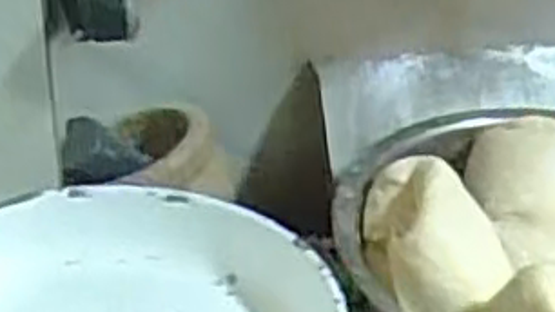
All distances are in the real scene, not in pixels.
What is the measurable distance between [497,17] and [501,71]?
0.252ft

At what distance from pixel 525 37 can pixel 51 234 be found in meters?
0.515

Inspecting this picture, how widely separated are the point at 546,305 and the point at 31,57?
1.235 feet

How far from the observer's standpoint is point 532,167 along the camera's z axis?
0.918 m

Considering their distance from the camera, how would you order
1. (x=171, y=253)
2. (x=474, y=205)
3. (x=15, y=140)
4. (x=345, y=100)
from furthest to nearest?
(x=345, y=100), (x=474, y=205), (x=15, y=140), (x=171, y=253)

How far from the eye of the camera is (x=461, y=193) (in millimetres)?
873

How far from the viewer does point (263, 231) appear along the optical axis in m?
0.625

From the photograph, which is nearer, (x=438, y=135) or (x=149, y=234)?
(x=149, y=234)

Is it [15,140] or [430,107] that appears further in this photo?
[430,107]

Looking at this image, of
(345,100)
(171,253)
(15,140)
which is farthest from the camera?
(345,100)

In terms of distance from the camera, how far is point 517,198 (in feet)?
3.007

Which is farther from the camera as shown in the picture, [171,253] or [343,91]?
[343,91]

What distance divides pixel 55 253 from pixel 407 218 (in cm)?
29.1

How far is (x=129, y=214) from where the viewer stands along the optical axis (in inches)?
25.95

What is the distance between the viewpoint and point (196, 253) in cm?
64.7

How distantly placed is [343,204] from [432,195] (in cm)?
7.0

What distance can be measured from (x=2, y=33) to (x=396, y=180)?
0.342 metres

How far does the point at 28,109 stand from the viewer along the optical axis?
0.715m

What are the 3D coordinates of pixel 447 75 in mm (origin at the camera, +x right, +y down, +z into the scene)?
(155, -73, 992)

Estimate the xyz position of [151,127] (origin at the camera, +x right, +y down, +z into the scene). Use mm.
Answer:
(-106, -23, 931)

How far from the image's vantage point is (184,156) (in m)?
0.874

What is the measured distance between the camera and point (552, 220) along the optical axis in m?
0.923

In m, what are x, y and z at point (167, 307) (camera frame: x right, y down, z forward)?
(-0.062, 0.085, 0.614)
